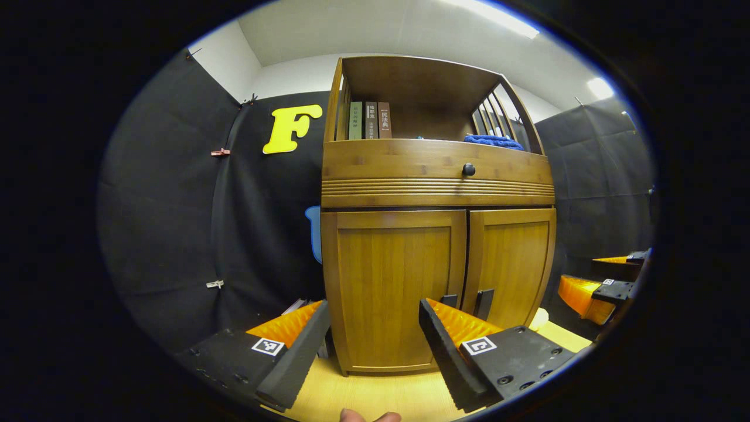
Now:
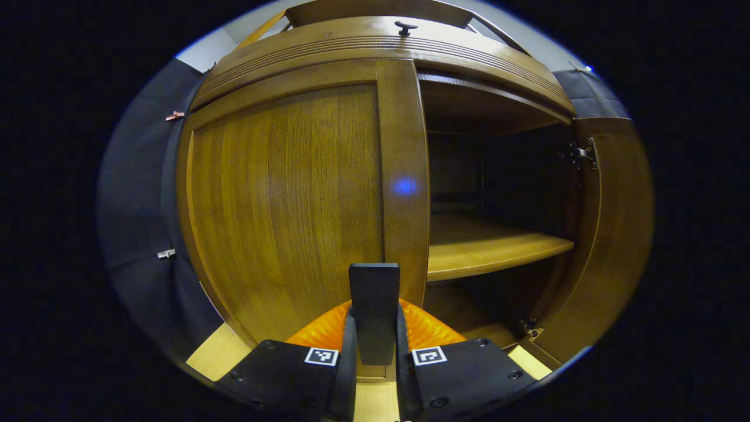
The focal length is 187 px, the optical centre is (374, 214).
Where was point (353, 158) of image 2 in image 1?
[441, 260]
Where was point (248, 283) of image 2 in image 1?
[377, 313]
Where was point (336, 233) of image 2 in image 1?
[431, 287]
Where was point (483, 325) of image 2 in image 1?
hidden
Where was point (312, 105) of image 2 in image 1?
[425, 235]
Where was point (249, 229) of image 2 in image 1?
[389, 288]
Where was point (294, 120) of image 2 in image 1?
[417, 241]
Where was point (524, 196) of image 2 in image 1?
hidden
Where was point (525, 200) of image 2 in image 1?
hidden
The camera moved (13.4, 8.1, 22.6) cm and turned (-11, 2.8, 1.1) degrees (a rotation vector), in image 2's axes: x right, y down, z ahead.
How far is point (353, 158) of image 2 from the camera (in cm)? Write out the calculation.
In image 1: (441, 260)
Lens distortion: too large to triangulate
Estimated depth ≈ 13.9 cm
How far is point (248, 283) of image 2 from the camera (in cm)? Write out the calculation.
In image 1: (377, 313)
Lens distortion: too large to triangulate
Estimated depth ≈ 16.2 cm
